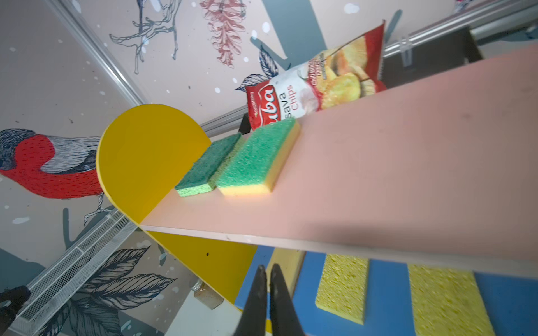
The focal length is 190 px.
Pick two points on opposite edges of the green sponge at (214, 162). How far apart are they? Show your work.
Real size ≈ 12.3 cm
Endpoints: (188, 195), (239, 133)
Size in pixels = √((239 − 188)² + (195 − 133)²) = 80 px
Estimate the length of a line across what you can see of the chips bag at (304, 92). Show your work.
Real size ≈ 26.3 cm
Endpoints: (249, 119), (380, 57)
Size in pixels = √((380 − 249)² + (119 − 57)²) = 145 px
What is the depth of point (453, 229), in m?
0.096
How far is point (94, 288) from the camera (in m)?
0.541
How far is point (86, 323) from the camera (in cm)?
51.9
